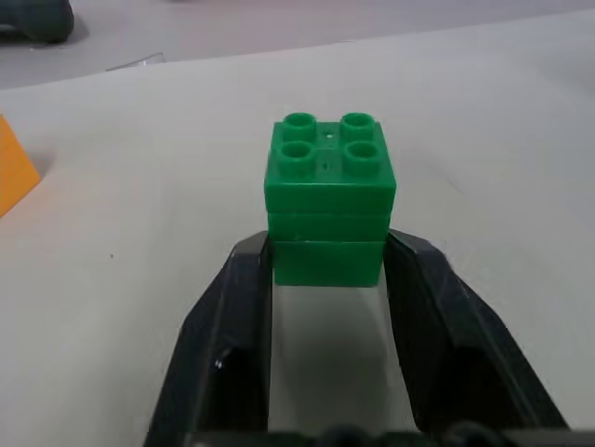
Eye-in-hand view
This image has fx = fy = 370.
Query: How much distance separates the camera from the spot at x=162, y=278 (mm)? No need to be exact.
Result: Estimated at 113 mm.
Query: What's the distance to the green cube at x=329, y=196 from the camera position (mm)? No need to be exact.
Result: I'd estimate 88 mm.
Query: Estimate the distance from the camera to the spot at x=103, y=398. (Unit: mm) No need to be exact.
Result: 90 mm.
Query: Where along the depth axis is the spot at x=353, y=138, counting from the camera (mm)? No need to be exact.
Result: It's 96 mm away.
